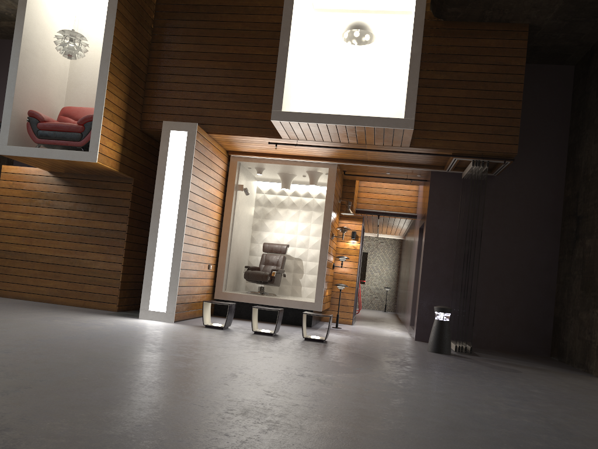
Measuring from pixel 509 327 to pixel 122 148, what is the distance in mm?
7086

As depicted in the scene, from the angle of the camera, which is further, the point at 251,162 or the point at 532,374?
the point at 251,162

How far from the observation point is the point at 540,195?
354 inches

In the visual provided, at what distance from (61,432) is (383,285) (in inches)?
650

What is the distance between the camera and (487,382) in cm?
556

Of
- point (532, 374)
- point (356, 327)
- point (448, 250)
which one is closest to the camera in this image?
point (532, 374)

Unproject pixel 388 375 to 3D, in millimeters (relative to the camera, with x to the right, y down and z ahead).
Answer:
(917, 1280, 5294)

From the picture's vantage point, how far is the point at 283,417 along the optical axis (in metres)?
3.33

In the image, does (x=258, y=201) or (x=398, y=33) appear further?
(x=258, y=201)

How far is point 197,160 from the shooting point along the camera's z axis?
26.7 feet

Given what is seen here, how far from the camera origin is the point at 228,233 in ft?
31.5

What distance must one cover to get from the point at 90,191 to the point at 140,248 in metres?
1.26

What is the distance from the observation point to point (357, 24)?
25.4ft

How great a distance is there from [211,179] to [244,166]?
52.9 inches

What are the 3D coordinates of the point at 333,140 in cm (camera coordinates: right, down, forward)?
(53, -171, 807)

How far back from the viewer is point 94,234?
28.4 ft

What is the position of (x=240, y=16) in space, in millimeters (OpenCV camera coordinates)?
(-966, -3843, 8514)

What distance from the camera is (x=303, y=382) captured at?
4.50 m

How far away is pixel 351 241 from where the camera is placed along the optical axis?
1100 centimetres

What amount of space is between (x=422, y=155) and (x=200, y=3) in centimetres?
449

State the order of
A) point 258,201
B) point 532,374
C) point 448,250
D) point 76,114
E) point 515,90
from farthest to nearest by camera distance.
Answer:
1. point 258,201
2. point 448,250
3. point 76,114
4. point 515,90
5. point 532,374

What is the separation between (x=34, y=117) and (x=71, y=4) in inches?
94.9

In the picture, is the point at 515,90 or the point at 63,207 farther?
the point at 63,207
